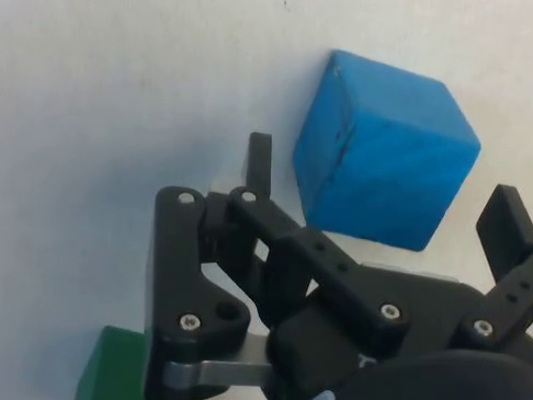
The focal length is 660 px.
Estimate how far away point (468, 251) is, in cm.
32.7
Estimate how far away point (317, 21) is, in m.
0.25
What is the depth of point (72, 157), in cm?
27.4
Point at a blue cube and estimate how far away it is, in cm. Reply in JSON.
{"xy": [388, 147], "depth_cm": 22.6}
